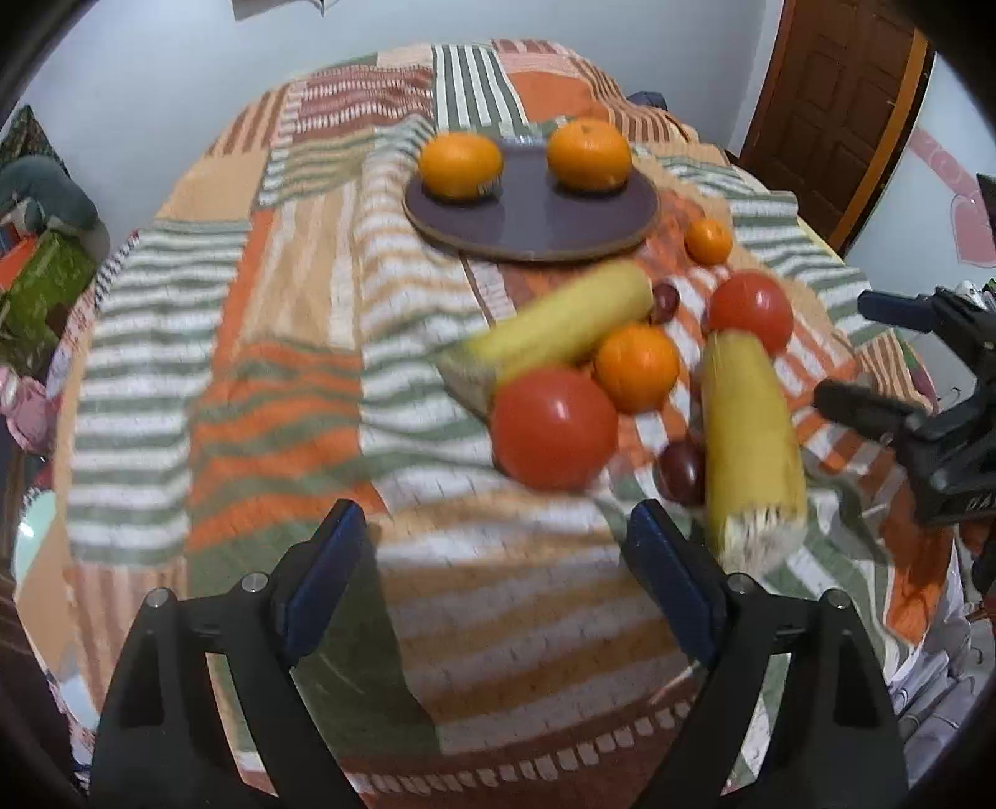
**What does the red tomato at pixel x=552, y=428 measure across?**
About 43 millimeters.

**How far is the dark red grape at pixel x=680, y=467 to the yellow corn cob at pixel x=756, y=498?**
About 40 millimeters.

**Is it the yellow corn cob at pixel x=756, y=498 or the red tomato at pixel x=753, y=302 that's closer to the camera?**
The yellow corn cob.

